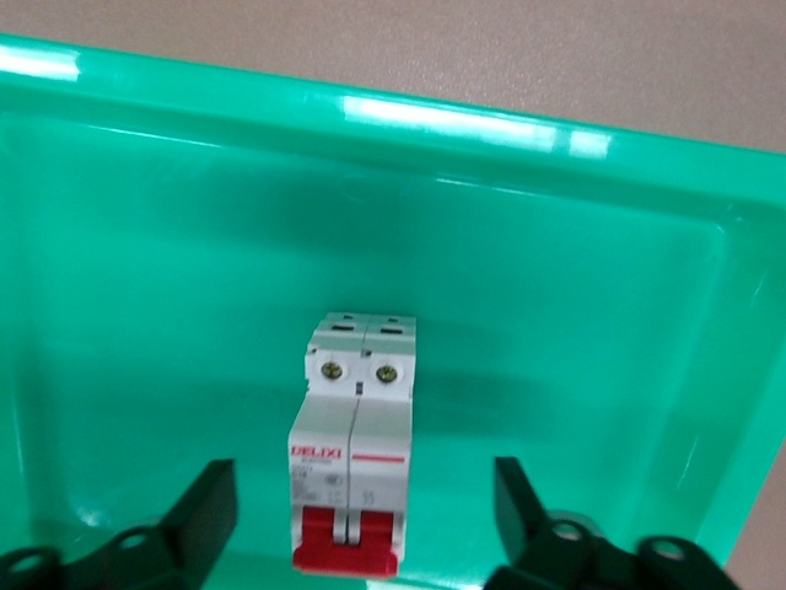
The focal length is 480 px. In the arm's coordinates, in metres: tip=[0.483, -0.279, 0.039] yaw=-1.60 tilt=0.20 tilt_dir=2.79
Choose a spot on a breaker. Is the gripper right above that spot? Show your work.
Breaker: at (354, 443)
Where the gripper would land: (364, 470)
Error right in the image ≈ 0.000 m
Error up in the image ≈ 0.024 m
Image right, in the arm's axes = (cos(yaw), sin(yaw)) = (cos(-1.60), sin(-1.60)) = (-0.029, -1.000)
Image up, in the arm's axes = (-sin(yaw), cos(yaw)) = (1.000, -0.029)
Move = error right * image right + error up * image up = 0.000 * (-0.029, -1.000) + 0.024 * (1.000, -0.029) = (0.024, -0.001) m
Goal = tip + move = (0.483, -0.279) + (0.024, -0.001) = (0.507, -0.280) m
Length of the move = sqrt(0.024^2 + (-0.001)^2) = 0.024 m
Lined up (within 0.02 m)? 0.024 >= 0.02, so no
